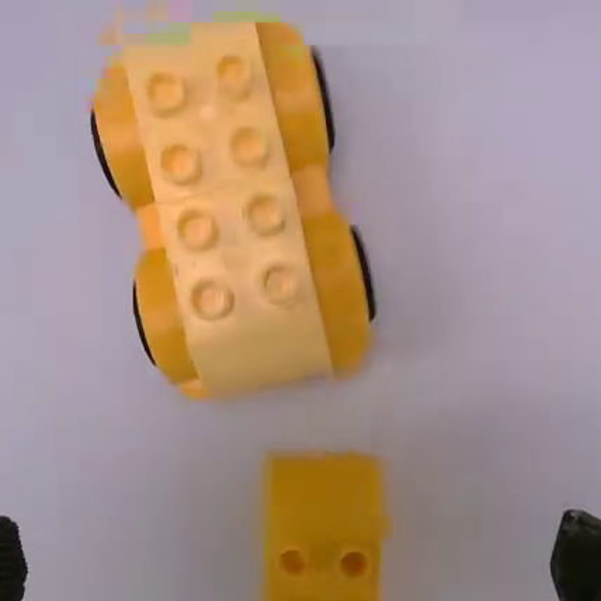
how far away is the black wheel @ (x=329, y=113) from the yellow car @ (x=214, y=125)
0.035 meters
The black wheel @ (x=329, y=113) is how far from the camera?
0.144 meters
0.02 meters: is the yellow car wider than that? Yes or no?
Yes
